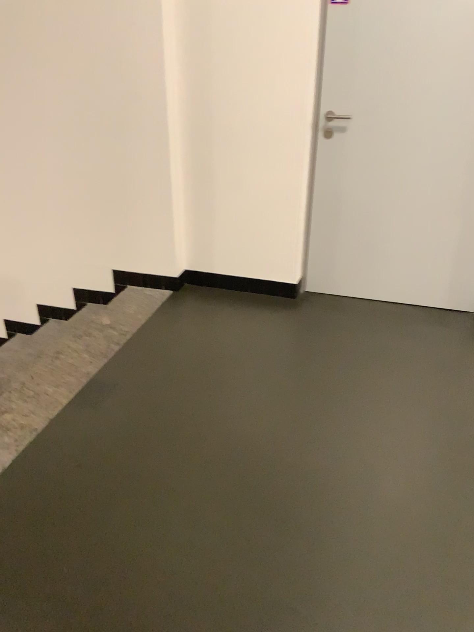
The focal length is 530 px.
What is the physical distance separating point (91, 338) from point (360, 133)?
69.0 inches

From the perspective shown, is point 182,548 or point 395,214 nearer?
point 182,548

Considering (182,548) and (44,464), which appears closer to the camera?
(182,548)

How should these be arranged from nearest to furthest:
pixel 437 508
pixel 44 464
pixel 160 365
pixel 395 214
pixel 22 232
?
pixel 437 508
pixel 44 464
pixel 160 365
pixel 395 214
pixel 22 232

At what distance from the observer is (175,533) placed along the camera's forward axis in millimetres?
1646

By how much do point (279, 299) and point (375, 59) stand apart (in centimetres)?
135

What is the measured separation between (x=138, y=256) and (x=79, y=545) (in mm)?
1919

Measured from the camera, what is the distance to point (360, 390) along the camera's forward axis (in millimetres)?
2330

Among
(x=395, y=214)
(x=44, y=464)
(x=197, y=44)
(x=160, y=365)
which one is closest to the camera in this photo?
(x=44, y=464)

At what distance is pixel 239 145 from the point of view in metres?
2.84

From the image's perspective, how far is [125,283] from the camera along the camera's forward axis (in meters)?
3.34

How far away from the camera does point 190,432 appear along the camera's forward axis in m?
2.07

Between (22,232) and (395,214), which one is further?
(22,232)

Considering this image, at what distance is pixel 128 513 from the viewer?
1.71 m

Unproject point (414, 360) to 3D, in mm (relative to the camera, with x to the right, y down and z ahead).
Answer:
(865, 248, 2549)

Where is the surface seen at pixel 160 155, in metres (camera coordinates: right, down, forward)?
(-0.41, -0.84, 2.88)

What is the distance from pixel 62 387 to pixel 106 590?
102 cm

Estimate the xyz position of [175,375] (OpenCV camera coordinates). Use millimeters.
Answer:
(-279, 304, 2422)

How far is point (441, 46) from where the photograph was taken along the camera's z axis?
8.08ft

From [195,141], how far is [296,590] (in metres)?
2.27

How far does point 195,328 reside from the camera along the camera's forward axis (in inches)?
111

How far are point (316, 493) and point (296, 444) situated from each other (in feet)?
0.81

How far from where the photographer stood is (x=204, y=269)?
3.26 metres
